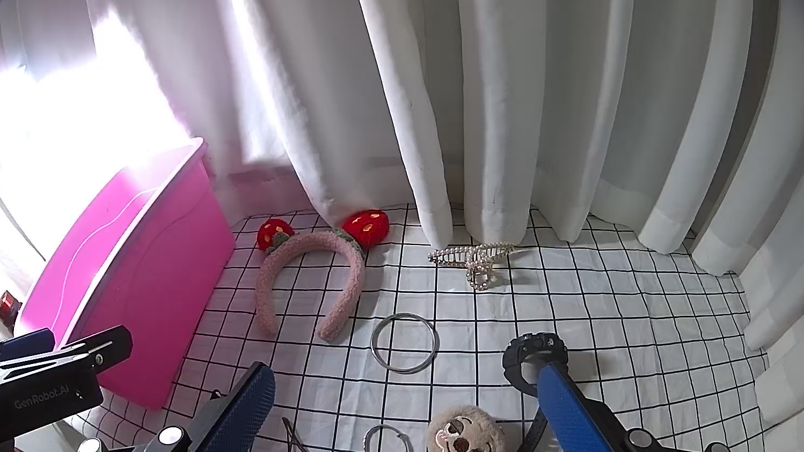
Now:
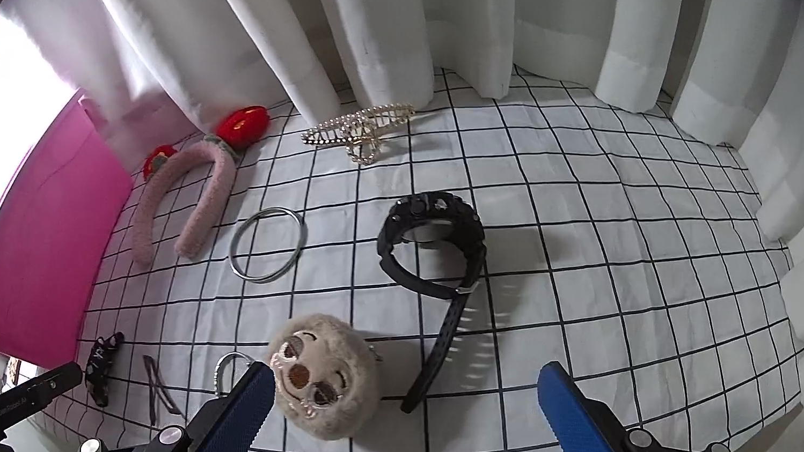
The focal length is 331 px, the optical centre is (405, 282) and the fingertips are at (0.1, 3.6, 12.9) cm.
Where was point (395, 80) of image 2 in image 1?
[507, 224]
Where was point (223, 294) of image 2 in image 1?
[368, 378]
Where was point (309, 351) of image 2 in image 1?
[468, 430]
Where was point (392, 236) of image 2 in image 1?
[521, 359]
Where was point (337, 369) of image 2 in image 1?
[487, 441]
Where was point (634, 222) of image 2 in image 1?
[654, 346]
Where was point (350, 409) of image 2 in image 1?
out of view
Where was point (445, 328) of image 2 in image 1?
[540, 416]
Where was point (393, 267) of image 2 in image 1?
[516, 378]
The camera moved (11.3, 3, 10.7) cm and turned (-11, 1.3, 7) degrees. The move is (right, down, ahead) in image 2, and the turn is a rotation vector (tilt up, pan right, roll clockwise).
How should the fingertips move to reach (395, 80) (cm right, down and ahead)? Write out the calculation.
In image 1: (507, 224)
Lens distortion: too large to triangulate
Depth by eye ≈ 27.0 cm
Right of the camera ≈ -1.0 cm
Down from the camera ≈ -19.1 cm
Offset = (right, down, depth) - fingertips = (-1.0, -19.1, 27.0) - (0.1, 3.6, 12.9) = (-1.1, -22.7, 14.1) cm
Between the fingers? no
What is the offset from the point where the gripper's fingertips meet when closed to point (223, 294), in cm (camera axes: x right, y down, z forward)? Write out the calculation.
In image 1: (368, 378)
Lens distortion: too large to triangulate
Depth by eye ≈ 24.6 cm
Right of the camera ≈ -15.2 cm
Down from the camera ≈ 1.0 cm
Offset = (right, down, depth) - fingertips = (-15.2, 1.0, 24.6) - (0.1, 3.6, 12.9) = (-15.3, -2.6, 11.7) cm
Between the fingers? no
